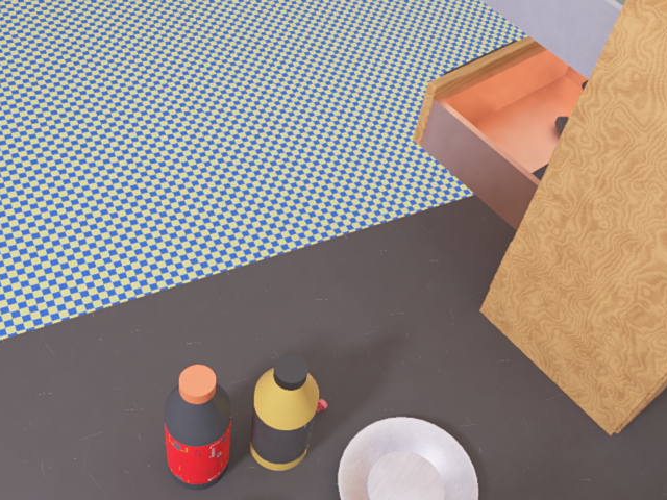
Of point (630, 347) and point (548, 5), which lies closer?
point (548, 5)

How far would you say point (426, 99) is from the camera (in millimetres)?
887

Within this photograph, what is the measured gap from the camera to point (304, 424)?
0.73m

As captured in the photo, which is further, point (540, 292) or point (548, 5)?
point (540, 292)

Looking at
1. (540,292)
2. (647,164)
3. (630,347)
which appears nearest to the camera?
(647,164)

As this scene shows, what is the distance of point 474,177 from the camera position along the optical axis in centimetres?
88.5

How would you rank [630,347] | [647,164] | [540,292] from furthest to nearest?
[540,292] > [630,347] > [647,164]

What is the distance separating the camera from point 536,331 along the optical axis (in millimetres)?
881

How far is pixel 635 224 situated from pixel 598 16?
0.614 ft

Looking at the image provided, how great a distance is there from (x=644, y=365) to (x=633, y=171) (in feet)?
0.69

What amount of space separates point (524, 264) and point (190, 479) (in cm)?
40.8

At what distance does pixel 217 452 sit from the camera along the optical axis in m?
0.72

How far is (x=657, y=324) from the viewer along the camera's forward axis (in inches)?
28.97

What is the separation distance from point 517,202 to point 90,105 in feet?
4.65

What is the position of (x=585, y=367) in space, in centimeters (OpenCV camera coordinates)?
(27.3, 12.7, 84.3)

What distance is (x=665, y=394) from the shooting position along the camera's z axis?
2.965 ft

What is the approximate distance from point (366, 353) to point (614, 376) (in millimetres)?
268

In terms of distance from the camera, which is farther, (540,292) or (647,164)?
(540,292)

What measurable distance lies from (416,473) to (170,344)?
0.30 m

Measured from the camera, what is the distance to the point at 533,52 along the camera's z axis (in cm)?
96.2

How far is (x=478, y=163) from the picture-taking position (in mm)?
869

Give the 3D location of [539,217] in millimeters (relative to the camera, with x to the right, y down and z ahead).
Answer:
(210, -33, 796)

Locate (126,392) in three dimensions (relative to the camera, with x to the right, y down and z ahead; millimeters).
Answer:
(-213, 147, 824)
